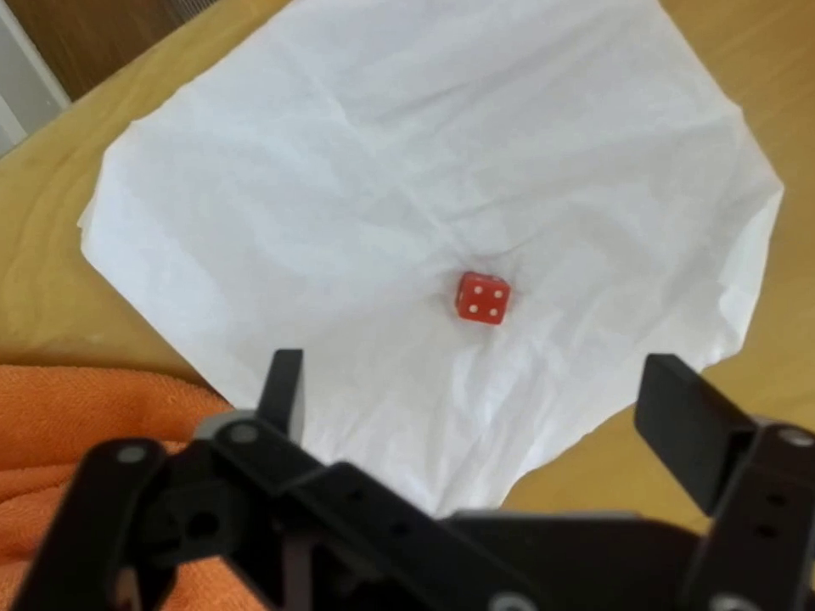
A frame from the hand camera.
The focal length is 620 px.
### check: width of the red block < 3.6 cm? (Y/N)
Y.

